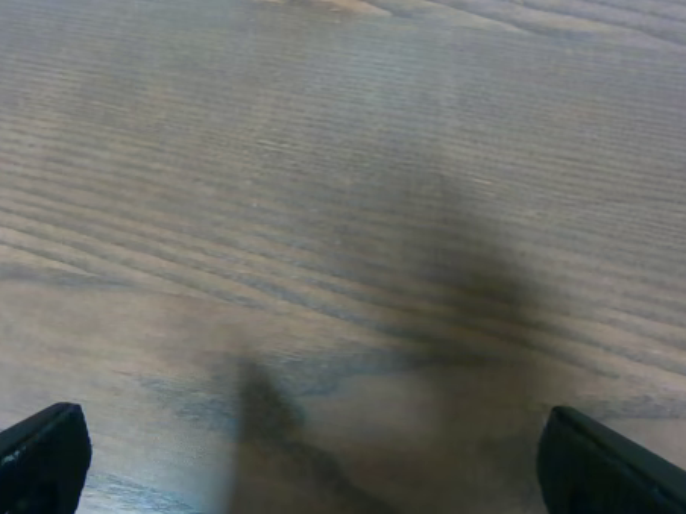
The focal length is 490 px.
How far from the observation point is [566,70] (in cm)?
25.6

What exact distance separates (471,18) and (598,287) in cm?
16.1

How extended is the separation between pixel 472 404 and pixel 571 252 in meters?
0.08

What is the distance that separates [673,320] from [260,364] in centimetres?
15.8

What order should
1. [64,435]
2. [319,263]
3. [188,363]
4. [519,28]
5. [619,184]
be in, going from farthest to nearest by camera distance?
[519,28]
[619,184]
[319,263]
[188,363]
[64,435]

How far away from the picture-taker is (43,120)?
0.23 metres

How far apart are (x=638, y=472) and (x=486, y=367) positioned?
11.5cm

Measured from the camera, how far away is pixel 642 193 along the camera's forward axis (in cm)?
22.2

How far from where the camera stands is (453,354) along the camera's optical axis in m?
0.19

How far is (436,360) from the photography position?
0.607 ft

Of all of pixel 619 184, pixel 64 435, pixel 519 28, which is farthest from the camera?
pixel 519 28

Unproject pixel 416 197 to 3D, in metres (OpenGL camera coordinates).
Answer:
(0.031, 0.026, -0.217)

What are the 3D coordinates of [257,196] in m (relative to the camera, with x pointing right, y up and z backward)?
(-0.038, 0.027, -0.215)

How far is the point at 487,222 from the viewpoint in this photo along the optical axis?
0.21 m

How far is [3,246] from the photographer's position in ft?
0.65

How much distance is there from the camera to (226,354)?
0.600ft

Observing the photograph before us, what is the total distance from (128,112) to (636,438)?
9.91 inches

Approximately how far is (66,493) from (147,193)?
0.495 ft

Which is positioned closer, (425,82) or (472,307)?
(472,307)

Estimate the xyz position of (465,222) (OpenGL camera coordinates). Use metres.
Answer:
(0.051, 0.015, -0.213)

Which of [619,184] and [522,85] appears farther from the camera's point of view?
[522,85]

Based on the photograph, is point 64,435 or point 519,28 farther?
point 519,28

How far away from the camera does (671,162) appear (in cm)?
23.1
